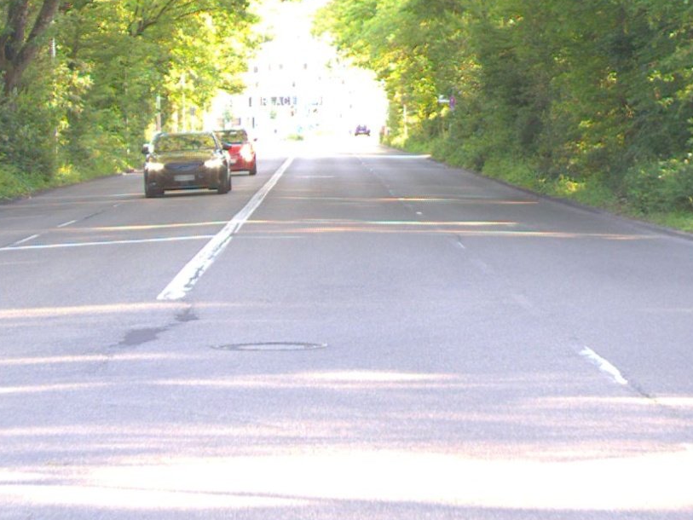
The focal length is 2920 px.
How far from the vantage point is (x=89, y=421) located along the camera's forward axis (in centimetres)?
1529

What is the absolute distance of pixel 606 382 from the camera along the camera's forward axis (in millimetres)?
17020

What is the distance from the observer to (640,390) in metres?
16.6

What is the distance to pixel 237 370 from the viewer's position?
1797cm

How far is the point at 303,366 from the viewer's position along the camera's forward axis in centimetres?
1845

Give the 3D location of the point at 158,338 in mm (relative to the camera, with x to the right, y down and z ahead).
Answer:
(-1344, 554, 20884)

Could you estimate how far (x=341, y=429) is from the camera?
14806mm

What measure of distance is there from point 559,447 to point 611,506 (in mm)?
2122

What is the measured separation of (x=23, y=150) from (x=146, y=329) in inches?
2235

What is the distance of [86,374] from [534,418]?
3959 millimetres

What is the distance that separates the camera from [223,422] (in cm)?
1515

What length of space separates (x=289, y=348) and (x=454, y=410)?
14.5 ft

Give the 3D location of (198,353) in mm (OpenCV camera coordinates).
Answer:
(-977, 608, 19209)

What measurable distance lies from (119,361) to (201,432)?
4176mm

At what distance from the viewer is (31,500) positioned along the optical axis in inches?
484

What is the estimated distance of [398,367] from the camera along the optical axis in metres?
18.2

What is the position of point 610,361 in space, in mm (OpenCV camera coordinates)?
(1670, 636, 18476)
